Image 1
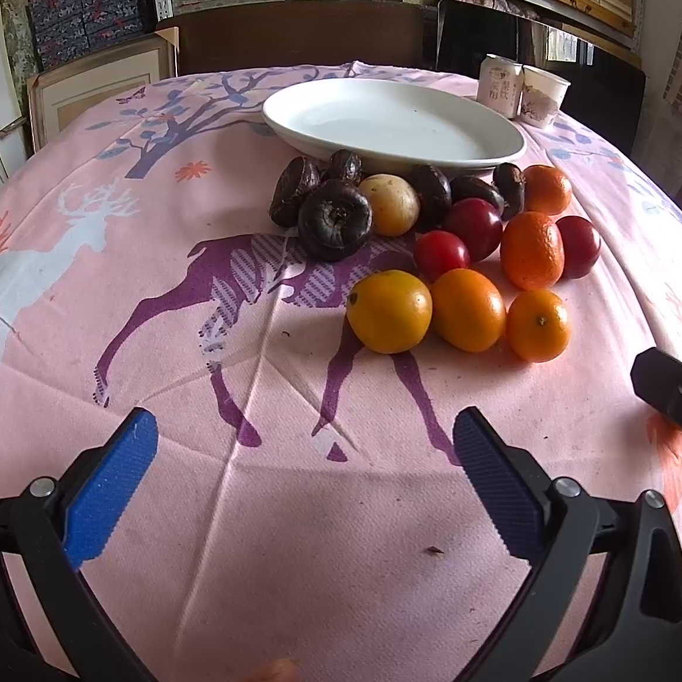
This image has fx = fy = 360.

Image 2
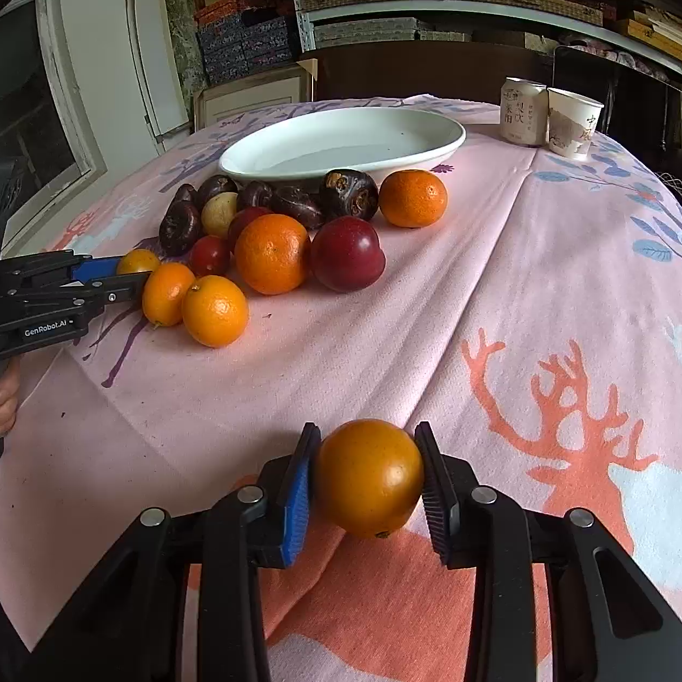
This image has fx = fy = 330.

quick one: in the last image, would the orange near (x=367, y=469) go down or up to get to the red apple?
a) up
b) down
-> a
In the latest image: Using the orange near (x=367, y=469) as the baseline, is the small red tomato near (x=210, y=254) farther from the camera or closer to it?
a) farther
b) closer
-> a
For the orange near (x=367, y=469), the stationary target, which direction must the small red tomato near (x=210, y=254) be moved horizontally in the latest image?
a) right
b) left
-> a
